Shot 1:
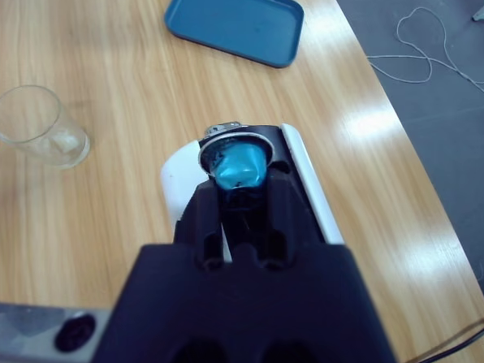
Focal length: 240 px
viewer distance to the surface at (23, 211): 302 millimetres
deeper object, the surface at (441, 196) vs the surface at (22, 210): The surface at (441, 196)
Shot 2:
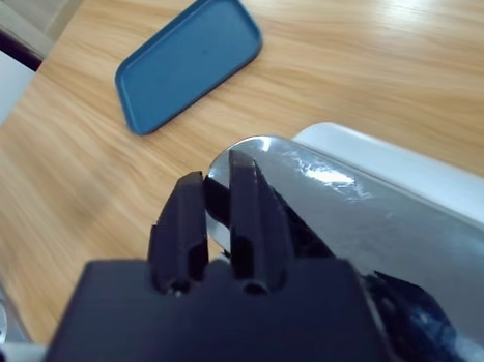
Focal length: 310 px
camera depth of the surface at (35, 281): 455 millimetres
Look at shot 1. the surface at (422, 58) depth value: 1624 millimetres
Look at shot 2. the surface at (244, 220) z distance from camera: 81 millimetres
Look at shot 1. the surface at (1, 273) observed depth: 276 millimetres
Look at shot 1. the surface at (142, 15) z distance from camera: 427 millimetres
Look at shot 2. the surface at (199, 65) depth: 456 millimetres
